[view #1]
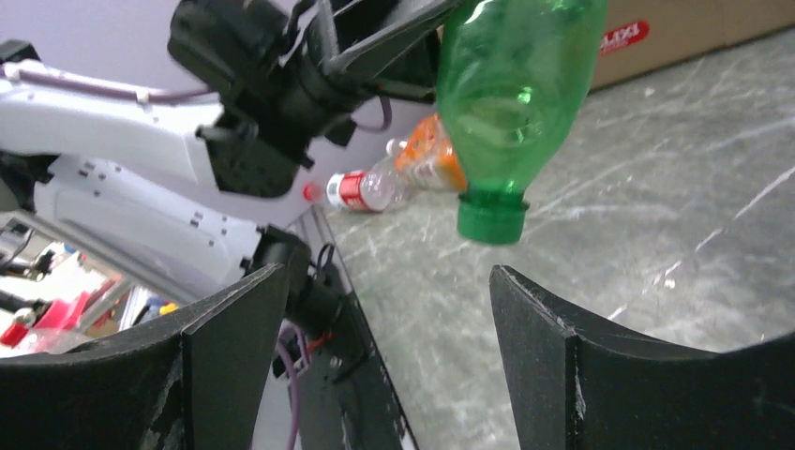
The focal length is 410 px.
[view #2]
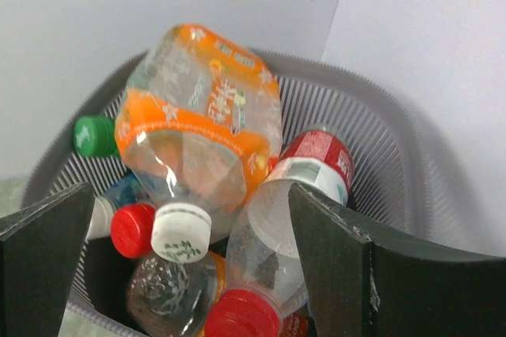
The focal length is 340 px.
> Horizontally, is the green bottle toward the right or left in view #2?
Left
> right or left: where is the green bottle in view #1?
Right
